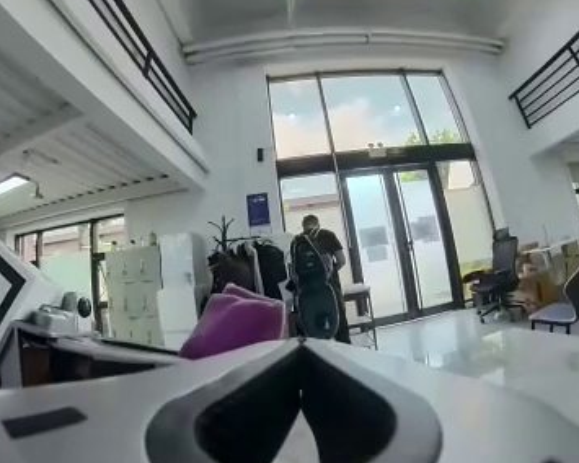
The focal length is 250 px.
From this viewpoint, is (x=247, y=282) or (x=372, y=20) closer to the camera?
(x=247, y=282)

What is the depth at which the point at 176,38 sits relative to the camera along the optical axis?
10.388 ft

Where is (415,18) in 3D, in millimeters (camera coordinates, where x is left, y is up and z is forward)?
(-2400, 4102, 3493)

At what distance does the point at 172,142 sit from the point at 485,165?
15.647ft

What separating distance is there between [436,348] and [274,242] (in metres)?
2.276

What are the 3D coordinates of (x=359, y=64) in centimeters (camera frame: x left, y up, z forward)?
(-125.9, 303.9, 385.1)

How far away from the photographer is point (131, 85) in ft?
5.369

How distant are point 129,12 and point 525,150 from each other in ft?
20.536

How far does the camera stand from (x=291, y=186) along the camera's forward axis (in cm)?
371.1

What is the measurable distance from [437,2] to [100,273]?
7.891m

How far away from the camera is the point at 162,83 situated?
2598mm

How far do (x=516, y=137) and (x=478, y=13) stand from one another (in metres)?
2.754

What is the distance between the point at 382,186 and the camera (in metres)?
3.715

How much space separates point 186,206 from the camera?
11.365 feet

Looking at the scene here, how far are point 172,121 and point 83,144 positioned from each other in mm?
1076

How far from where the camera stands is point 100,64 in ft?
4.310

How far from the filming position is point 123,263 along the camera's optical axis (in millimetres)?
2953

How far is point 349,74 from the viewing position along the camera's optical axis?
13.104 ft

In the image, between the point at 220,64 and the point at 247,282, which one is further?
the point at 220,64

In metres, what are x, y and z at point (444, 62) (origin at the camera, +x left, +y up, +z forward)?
(-3.035, 3.306, 3.744)

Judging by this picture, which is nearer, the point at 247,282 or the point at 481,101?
the point at 247,282
